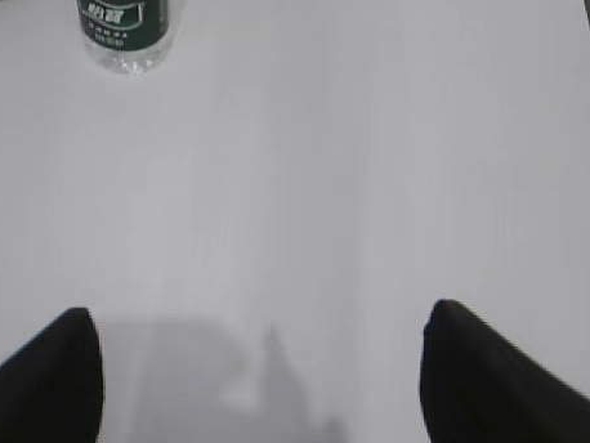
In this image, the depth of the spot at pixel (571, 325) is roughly 34.2 centimetres.
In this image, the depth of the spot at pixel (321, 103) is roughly 40.5 centimetres.
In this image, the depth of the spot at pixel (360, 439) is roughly 29.8 centimetres.
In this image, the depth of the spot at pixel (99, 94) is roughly 38.9 centimetres.
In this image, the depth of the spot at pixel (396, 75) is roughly 42.5 centimetres.
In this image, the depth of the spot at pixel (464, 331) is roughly 10.6 centimetres.
